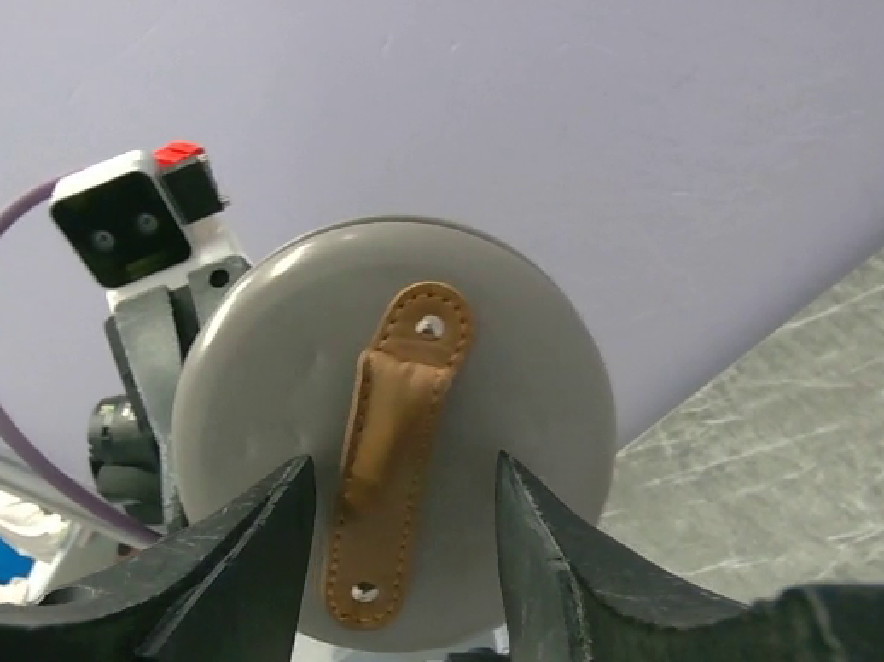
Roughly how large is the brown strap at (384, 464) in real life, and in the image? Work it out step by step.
Physical size ~ 7.9 cm
Edges: (343, 622), (433, 283)
Apparent size = sqrt((433 - 343)**2 + (622 - 283)**2) = 351 px
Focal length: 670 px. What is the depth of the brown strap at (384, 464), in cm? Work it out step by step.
Depth = focal length * physical size / apparent size = 670 * 7.9 / 351 = 15.1 cm
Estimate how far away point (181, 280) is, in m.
0.268
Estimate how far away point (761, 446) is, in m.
0.613
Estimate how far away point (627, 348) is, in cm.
69.9
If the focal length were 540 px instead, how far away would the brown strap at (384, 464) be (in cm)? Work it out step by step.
Depth = focal length * physical size / apparent size = 540 * 7.9 / 351 = 12.2 cm
